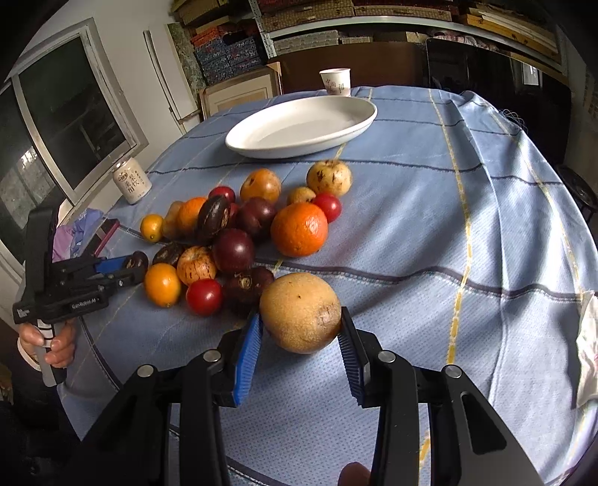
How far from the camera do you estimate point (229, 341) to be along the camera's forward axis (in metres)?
0.087

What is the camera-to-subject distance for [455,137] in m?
0.265

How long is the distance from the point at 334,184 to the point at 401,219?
6.9cm

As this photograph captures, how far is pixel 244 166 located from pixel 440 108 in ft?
1.429

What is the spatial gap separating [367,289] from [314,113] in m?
0.390

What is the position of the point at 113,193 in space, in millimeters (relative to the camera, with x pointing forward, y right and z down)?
(969, -1083, -356)

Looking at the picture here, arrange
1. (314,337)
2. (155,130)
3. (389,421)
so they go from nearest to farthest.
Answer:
(389,421) → (314,337) → (155,130)

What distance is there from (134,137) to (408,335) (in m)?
1.685

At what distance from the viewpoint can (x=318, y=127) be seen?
1.171 ft

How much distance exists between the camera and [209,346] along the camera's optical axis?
15.3 cm

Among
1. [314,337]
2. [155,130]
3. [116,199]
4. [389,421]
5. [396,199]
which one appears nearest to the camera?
[389,421]

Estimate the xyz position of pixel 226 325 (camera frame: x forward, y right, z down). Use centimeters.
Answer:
(16.3, -5.6, 5.3)

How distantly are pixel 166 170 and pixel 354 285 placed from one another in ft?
1.605

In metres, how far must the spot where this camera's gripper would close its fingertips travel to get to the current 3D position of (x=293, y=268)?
0.064

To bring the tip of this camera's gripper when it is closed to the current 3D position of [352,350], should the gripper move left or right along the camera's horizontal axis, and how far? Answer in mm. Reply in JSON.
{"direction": "right", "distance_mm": 19}

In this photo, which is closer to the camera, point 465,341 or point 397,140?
point 465,341

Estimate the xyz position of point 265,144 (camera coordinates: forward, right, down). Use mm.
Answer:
(353, -59, -186)

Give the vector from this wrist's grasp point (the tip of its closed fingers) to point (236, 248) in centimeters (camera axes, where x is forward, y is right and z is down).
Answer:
(4.7, -5.2, -4.1)

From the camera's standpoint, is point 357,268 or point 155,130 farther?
point 155,130

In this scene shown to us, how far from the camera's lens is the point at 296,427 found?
105mm

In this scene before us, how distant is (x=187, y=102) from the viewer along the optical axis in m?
1.262

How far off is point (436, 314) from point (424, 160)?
0.207 m

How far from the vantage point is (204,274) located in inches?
7.02

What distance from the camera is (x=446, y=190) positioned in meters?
0.202

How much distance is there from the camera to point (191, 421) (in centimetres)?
4.4

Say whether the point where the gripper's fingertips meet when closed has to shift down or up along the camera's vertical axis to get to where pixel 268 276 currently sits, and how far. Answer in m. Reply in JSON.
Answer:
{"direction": "up", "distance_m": 0.021}

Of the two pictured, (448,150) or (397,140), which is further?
(397,140)
